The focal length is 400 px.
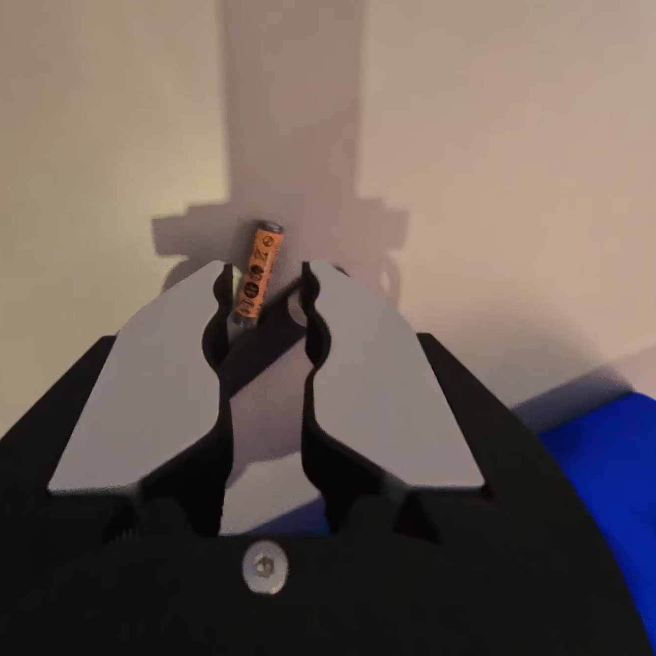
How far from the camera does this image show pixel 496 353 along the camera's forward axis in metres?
0.200

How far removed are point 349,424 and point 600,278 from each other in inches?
6.51

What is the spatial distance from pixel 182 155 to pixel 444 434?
0.125 metres

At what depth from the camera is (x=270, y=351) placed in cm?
17.3

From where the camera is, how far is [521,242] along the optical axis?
0.177 m

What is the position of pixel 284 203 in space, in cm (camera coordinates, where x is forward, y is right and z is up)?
(15.1, -1.7, 4.9)

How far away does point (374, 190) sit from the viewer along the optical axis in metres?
0.155

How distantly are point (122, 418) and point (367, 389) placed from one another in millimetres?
48

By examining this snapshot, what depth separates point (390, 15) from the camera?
129 millimetres

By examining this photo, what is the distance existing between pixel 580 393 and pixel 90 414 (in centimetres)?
22.2

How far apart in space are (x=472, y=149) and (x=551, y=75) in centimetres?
3.5

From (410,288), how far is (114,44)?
0.144m

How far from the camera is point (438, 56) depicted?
0.138 m

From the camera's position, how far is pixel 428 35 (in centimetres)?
13.5

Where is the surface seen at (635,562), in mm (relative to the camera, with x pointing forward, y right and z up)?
(163, 103, -79)

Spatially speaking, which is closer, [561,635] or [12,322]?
[561,635]

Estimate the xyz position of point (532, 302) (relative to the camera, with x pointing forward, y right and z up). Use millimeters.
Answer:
(191, 88, 13)

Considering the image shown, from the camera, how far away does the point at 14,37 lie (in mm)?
109

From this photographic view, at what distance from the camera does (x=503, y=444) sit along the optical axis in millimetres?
77
